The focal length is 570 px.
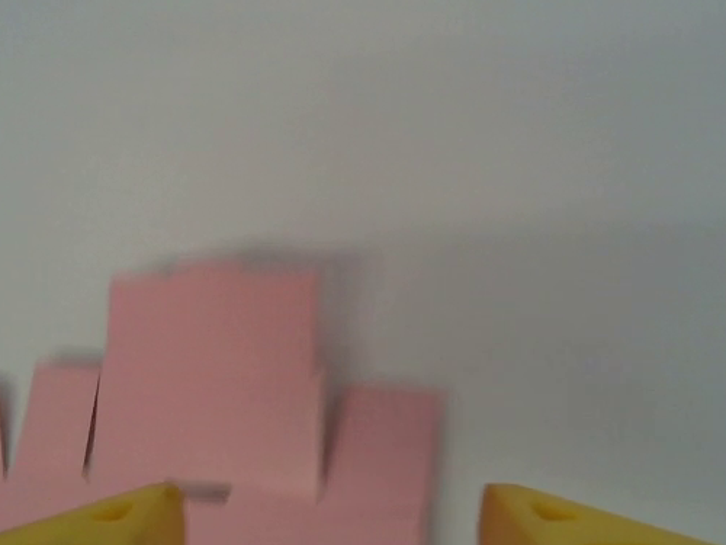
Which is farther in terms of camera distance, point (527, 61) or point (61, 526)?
point (527, 61)

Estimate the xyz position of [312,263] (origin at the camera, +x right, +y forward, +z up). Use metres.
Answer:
(-0.022, 0.249, 0.004)

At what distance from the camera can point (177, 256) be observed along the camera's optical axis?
0.264m

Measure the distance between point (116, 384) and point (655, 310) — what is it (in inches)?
8.63

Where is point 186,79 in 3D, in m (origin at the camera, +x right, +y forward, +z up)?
(-0.100, 0.317, 0.109)

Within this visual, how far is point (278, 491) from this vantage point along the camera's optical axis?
0.208m

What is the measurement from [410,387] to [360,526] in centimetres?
5.3

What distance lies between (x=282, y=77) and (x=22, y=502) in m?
0.235

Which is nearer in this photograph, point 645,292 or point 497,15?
point 645,292

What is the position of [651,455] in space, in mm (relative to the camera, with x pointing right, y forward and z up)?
(97, 192, -61)

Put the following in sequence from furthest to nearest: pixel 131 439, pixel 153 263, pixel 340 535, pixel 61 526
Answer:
pixel 153 263
pixel 131 439
pixel 340 535
pixel 61 526

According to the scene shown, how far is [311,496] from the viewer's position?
0.205m

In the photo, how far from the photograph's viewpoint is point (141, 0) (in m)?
0.357

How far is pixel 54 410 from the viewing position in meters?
0.239

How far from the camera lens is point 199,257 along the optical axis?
0.261 m

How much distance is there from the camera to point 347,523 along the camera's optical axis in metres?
0.199

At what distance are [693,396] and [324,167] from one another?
0.177 m

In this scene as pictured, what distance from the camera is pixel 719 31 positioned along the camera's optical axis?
0.862 feet

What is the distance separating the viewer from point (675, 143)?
9.54 inches

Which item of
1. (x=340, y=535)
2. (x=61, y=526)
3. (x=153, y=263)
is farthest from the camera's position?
(x=153, y=263)

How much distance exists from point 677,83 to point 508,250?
4.27 inches

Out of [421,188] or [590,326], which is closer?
[590,326]

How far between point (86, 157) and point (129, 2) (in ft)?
0.403
